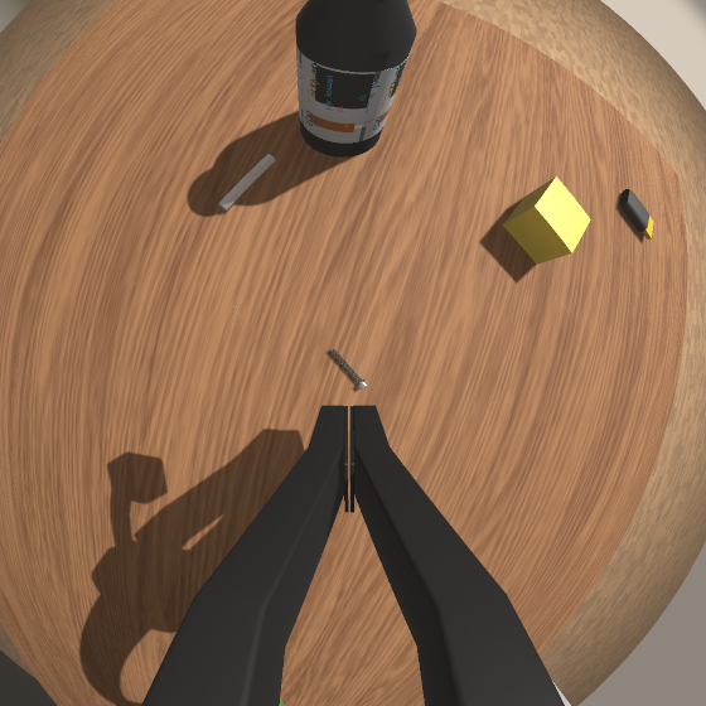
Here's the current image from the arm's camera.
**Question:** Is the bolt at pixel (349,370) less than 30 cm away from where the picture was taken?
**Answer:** yep

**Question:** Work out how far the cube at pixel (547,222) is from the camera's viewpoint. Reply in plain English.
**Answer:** The cube at pixel (547,222) appears at a camera distance of 13.7 cm.

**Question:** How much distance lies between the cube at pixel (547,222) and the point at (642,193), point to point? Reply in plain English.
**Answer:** As the crow flies, the cube at pixel (547,222) to the point at (642,193) is 20.8 cm.

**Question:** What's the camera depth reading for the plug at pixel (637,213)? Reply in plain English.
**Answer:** The plug at pixel (637,213) appears at a camera distance of 17.3 cm.

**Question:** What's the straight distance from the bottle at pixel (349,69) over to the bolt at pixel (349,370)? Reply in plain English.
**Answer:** The vector from the bottle at pixel (349,69) to the bolt at pixel (349,370) has a length of 13.9 cm.

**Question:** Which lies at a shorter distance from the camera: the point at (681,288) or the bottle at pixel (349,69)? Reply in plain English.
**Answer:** Looking at the point at (681,288) and the bottle at pixel (349,69), what sits nearer the lens is the bottle at pixel (349,69).

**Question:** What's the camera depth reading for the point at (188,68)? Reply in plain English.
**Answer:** The photo places the point at (188,68) at a depth of 14.1 cm.

